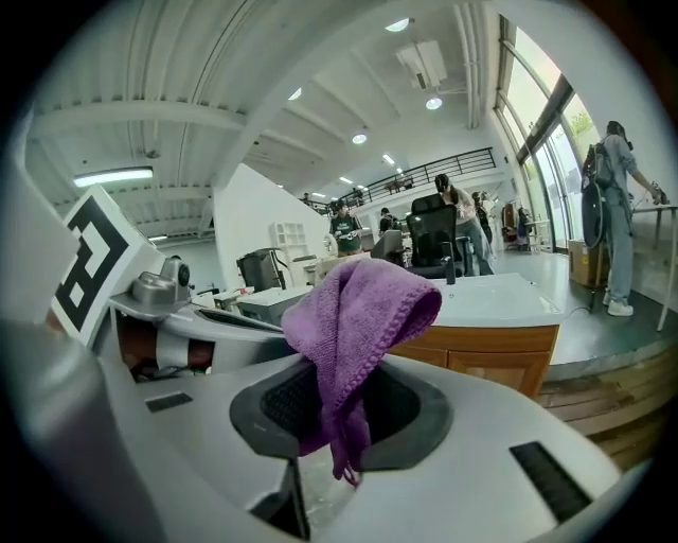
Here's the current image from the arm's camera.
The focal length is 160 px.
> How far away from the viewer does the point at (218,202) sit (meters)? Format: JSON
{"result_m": 2.38}
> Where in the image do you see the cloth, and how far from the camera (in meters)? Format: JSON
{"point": [354, 318], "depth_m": 0.09}
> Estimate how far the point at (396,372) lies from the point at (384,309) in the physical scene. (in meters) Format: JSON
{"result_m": 0.03}
